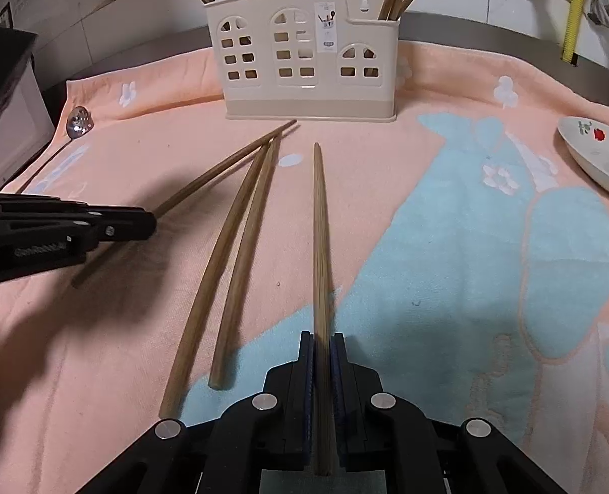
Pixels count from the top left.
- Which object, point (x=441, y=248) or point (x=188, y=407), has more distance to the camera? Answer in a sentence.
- In this photo, of point (x=441, y=248) and point (x=188, y=407), the more distant one is point (x=441, y=248).
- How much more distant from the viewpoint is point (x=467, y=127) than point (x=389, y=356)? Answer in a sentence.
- Along the optical axis, point (x=467, y=127) is offset behind point (x=389, y=356) by 15.9 centimeters.
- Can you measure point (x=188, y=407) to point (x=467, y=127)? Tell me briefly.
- From point (x=188, y=407) to point (x=467, y=127) it is 34.2 centimeters.
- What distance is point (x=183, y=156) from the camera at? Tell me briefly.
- Looking through the camera, point (x=183, y=156) is about 27.7 centimeters away.
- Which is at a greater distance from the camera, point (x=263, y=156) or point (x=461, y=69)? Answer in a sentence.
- In terms of distance to the camera, between point (x=263, y=156) and point (x=461, y=69) the larger belongs to point (x=461, y=69).
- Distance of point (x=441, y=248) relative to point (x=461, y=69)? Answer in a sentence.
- In the real scene, point (x=461, y=69) and point (x=441, y=248) are separated by 28.6 centimeters, point to point.
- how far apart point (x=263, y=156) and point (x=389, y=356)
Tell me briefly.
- Point (x=263, y=156) and point (x=389, y=356) sit about 19.2 centimeters from each other.
